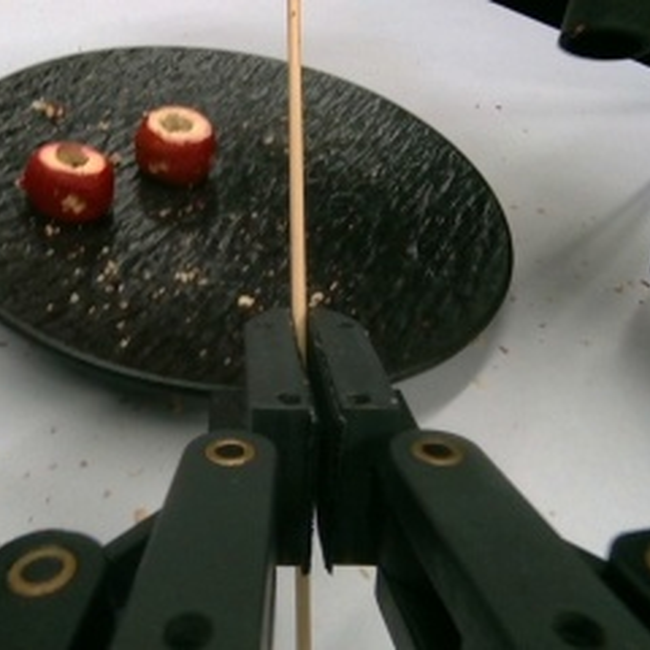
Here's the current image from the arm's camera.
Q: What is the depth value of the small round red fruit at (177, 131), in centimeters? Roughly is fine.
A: 23 cm
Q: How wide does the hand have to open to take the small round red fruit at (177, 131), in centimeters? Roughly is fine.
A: 3 cm
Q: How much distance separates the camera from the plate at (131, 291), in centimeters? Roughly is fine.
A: 18 cm
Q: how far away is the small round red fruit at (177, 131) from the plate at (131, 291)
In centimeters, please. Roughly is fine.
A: 8 cm
